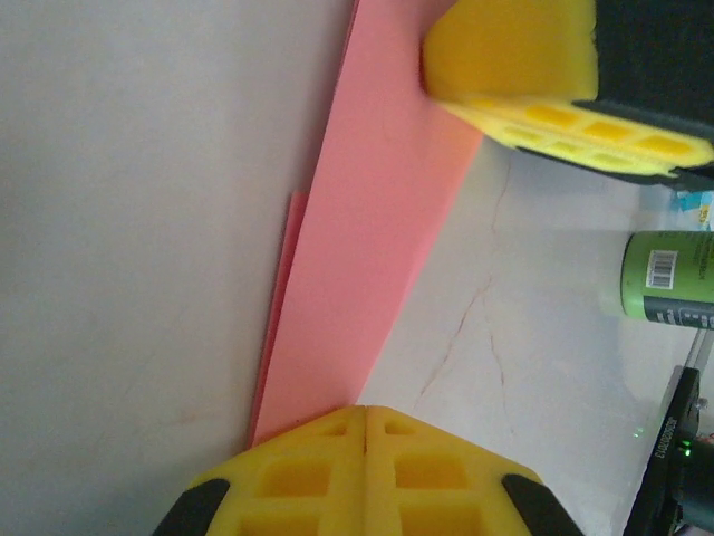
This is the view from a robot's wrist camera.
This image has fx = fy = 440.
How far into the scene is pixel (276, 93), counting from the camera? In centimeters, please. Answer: 7.8
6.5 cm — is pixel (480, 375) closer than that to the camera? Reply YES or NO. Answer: NO
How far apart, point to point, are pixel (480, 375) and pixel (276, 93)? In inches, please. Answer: 4.0
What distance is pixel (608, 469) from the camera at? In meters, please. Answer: 0.247
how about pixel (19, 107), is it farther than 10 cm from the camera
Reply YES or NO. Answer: NO
